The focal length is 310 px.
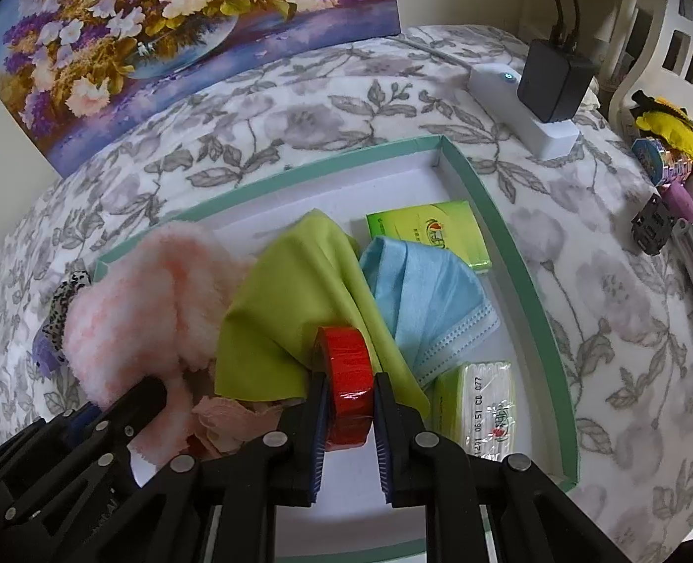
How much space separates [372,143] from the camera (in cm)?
22.9

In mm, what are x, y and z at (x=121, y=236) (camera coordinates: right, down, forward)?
(-223, -49, 240)

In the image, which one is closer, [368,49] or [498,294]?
[498,294]

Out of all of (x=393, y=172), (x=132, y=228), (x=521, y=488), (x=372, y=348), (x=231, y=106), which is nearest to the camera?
(x=521, y=488)

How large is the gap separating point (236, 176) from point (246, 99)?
0.12 metres

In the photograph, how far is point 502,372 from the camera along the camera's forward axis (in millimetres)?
94

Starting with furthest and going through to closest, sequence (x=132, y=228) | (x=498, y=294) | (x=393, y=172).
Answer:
1. (x=132, y=228)
2. (x=393, y=172)
3. (x=498, y=294)

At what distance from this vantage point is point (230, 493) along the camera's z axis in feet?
0.17

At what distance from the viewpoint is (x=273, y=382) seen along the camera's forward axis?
0.13 meters

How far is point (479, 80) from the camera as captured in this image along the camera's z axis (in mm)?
224

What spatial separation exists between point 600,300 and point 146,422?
27.7cm

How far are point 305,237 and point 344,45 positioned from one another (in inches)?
12.86

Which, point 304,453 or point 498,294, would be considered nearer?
point 304,453

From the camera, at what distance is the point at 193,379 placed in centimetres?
14.2

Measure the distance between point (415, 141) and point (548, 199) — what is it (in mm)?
111

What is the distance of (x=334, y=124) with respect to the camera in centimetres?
24.4

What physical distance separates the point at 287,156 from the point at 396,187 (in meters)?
0.10

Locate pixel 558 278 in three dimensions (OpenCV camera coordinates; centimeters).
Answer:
(14.0, -0.5, 16.7)

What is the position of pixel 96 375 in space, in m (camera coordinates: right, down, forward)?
(-0.124, 0.044, 0.107)

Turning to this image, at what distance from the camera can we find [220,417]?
122 mm

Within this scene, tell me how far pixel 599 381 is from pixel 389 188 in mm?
196

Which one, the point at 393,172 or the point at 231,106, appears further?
the point at 231,106

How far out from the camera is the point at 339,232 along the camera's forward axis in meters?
0.16
